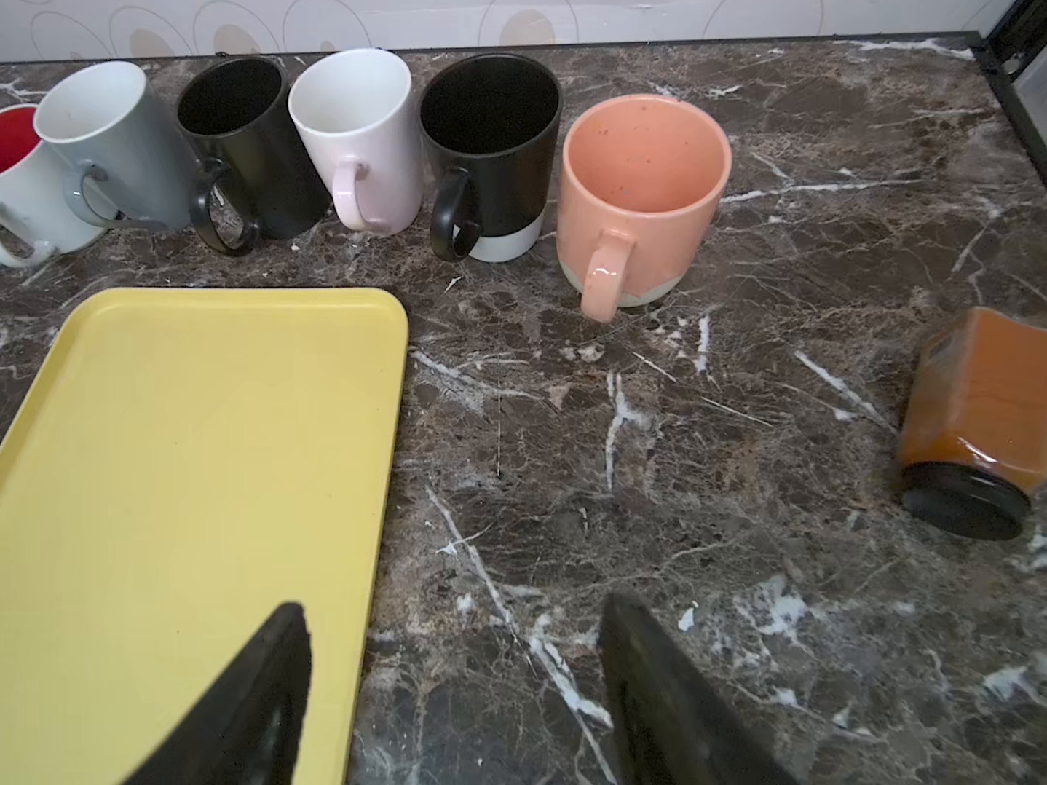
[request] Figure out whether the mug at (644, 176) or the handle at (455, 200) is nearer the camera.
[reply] The handle.
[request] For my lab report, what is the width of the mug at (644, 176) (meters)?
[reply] 0.081 meters.
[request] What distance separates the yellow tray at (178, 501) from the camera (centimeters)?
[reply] 30.5 centimeters.
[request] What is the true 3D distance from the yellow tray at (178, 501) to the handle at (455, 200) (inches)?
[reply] 9.6 inches.
